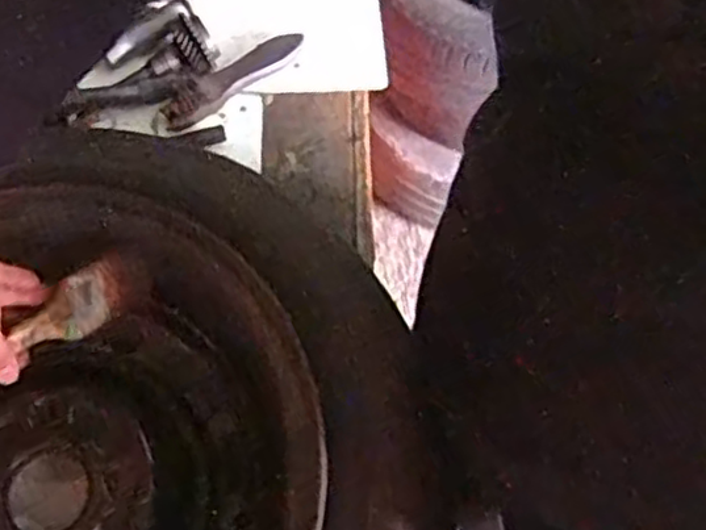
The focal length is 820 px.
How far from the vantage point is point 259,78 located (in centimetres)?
86.6

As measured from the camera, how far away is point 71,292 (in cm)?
54.8

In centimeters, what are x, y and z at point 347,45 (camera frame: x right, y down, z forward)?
(-0.7, -23.8, 88.1)

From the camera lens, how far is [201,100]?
0.839 meters

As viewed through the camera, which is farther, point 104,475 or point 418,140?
point 418,140

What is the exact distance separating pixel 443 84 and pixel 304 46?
1.279 feet

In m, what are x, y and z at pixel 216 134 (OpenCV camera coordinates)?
(-0.140, -0.133, 0.819)

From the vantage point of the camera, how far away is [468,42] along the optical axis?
1.134 m

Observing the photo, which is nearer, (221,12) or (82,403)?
(82,403)

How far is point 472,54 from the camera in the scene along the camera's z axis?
1143 mm

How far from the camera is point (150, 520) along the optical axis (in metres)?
0.588

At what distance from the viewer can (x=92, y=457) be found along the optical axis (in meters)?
0.601

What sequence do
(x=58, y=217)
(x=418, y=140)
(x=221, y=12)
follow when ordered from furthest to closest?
(x=418, y=140) → (x=221, y=12) → (x=58, y=217)

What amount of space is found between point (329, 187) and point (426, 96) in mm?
498

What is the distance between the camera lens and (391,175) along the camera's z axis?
148.2 cm

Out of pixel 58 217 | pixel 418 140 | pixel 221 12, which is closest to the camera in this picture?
pixel 58 217

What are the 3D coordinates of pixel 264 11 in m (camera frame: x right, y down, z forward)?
(-0.096, -0.274, 0.867)

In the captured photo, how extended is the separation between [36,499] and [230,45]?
50.2 centimetres

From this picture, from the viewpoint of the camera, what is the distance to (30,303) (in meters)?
0.534

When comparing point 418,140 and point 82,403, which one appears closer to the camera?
point 82,403

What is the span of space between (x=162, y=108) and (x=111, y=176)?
260 millimetres

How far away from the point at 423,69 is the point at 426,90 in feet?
0.138

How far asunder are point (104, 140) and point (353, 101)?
12.54 inches
